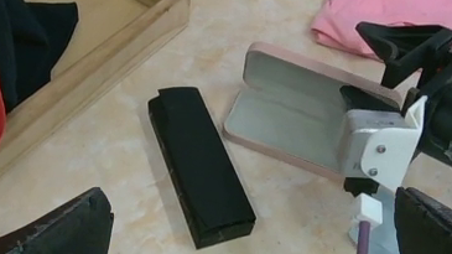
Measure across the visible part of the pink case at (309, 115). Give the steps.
Physical size ≈ 10.8 cm
Endpoints: (291, 164), (328, 65)
Size in the image = √((328 − 291)² + (164 − 65)²) = 106 px
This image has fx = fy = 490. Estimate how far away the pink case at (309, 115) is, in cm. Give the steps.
Depth = focal length × physical size ÷ size in the image = 490 × 10.8 ÷ 106 = 49.9 cm
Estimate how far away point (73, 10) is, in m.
0.560
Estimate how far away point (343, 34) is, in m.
0.602
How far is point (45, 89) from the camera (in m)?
0.446
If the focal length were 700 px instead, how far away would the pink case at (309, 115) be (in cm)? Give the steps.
Depth = focal length × physical size ÷ size in the image = 700 × 10.8 ÷ 106 = 71.3 cm
